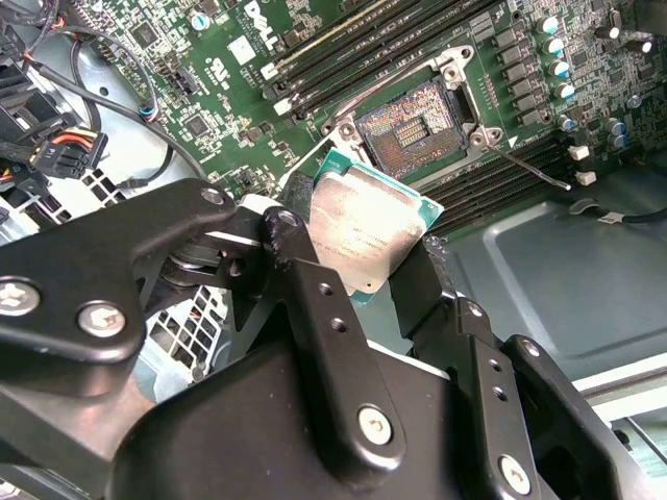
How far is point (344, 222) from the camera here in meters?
0.144

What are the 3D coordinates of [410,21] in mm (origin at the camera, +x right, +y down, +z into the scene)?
(44, -129, 233)

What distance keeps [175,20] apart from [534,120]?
225 mm

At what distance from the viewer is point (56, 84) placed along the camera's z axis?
0.249m

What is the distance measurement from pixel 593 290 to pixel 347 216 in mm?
164

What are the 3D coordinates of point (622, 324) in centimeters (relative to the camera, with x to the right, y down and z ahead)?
(14.4, 3.8, 20.2)

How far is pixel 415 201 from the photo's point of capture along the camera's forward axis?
0.464 ft

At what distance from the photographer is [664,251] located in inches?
8.58

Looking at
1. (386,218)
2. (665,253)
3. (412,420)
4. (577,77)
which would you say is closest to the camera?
(412,420)

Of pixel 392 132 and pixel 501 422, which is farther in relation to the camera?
pixel 392 132

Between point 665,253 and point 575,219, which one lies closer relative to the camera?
point 665,253

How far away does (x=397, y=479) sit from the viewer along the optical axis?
6.5 cm

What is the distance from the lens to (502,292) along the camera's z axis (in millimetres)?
252

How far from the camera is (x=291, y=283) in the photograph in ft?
0.296

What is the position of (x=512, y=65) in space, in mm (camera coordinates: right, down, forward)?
(107, -109, 244)

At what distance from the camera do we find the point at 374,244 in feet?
0.487

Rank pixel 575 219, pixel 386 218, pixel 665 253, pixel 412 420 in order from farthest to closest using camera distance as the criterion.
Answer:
1. pixel 575 219
2. pixel 665 253
3. pixel 386 218
4. pixel 412 420

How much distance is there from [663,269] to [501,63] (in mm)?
144

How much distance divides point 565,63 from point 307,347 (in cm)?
25.3

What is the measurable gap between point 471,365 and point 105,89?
11.44 inches

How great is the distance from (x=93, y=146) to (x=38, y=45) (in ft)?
0.202

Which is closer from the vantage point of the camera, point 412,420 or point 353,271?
point 412,420

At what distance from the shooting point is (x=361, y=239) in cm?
14.7
